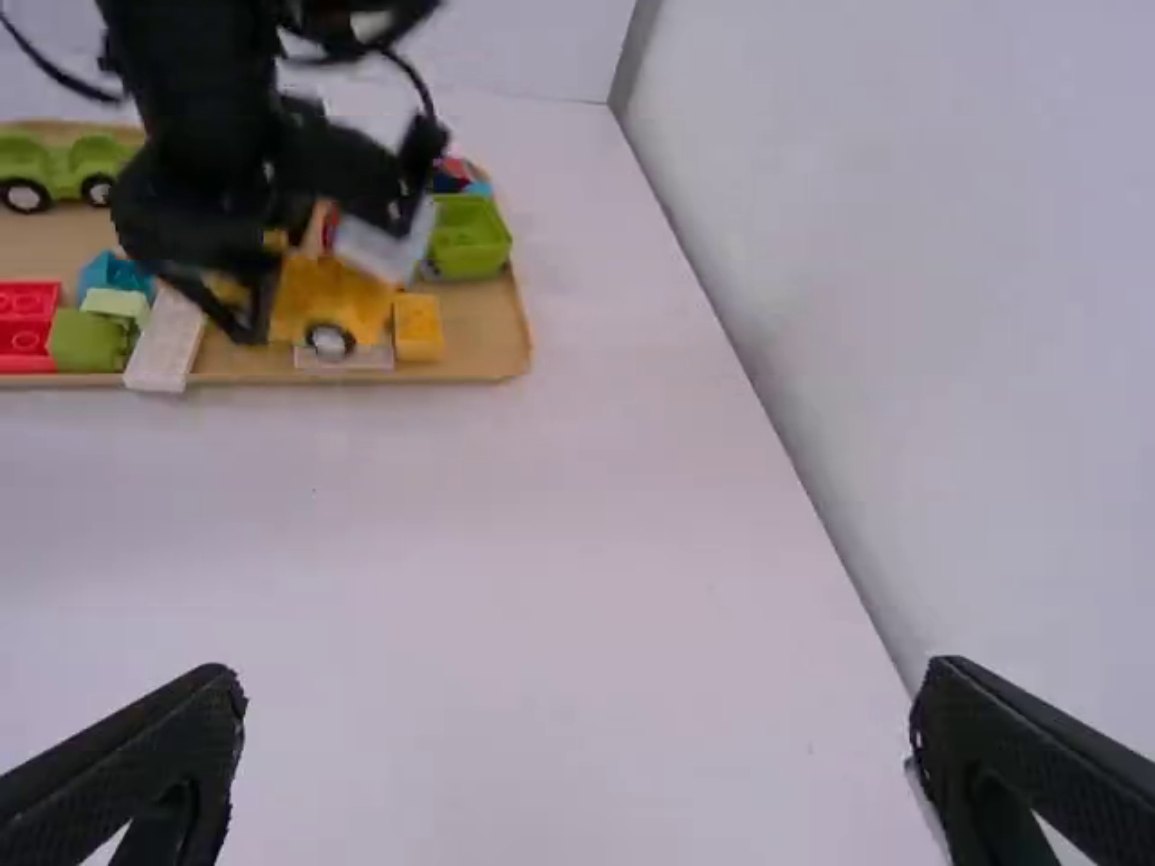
the plain yellow block real width ... 3 cm
closer to viewer the brown tray vs the white plank ... the white plank
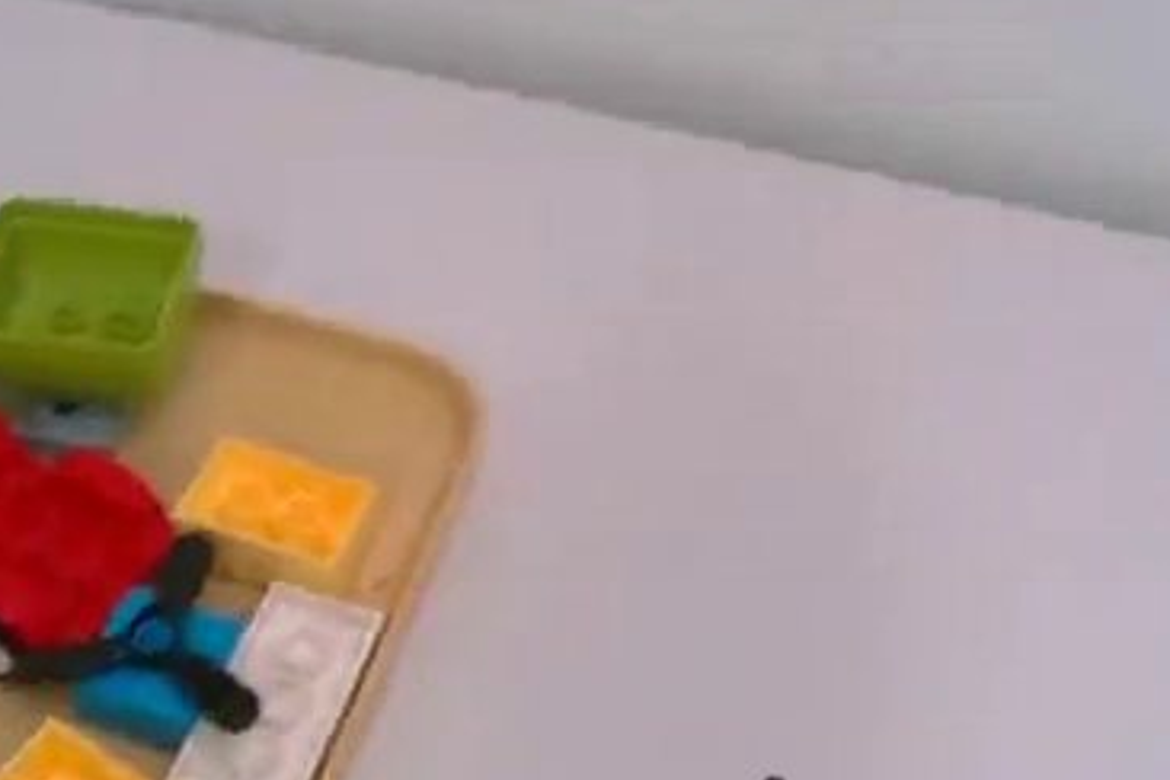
the small yellow block at (273, 506) real width ... 5 cm
